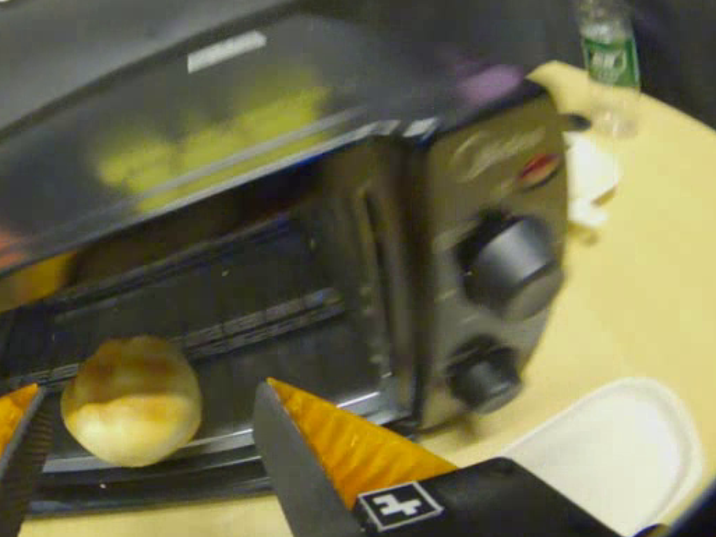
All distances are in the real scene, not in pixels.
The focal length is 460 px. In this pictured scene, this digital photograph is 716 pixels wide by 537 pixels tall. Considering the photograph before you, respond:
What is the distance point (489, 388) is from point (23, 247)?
0.651ft

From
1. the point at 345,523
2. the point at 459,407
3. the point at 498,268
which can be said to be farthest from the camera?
the point at 459,407

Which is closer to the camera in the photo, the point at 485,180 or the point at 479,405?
the point at 485,180

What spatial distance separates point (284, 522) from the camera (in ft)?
0.73

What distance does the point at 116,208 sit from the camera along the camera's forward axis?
0.11 m

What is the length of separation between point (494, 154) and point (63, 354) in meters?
0.29

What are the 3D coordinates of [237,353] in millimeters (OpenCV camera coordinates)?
(-70, 59, 262)

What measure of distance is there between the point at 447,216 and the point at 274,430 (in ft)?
0.29

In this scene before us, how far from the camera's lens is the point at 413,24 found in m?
0.53

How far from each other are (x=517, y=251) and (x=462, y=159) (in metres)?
0.04

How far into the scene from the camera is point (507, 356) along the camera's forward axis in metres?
0.20

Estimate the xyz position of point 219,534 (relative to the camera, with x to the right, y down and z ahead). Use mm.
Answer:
(-56, 181, 214)

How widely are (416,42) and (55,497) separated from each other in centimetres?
67.0

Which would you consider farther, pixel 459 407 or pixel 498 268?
pixel 459 407

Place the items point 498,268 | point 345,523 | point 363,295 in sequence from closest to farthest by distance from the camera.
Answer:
point 345,523 → point 498,268 → point 363,295

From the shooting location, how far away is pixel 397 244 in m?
0.14

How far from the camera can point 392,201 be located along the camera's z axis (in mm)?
129

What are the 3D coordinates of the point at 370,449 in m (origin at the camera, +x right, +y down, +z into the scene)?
(0.008, 0.053, 0.112)

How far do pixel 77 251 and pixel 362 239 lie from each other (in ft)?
0.30

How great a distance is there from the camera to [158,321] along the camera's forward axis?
0.28m

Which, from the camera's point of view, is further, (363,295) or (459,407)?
(459,407)

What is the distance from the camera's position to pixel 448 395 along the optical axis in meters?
0.22

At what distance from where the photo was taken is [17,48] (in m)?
0.35
